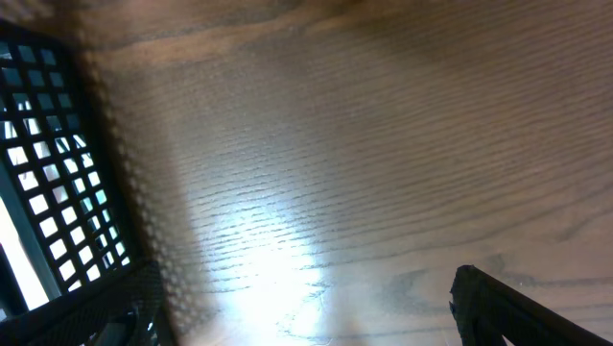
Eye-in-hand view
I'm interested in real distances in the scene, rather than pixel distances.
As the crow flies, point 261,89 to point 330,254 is 126 mm.
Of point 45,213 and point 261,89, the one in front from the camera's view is point 45,213.
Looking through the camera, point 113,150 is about 211 mm away.
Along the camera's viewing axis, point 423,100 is 201 mm out.
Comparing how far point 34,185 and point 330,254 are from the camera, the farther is point 330,254.
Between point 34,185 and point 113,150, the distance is 70 mm.
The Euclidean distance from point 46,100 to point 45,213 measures 63 mm.
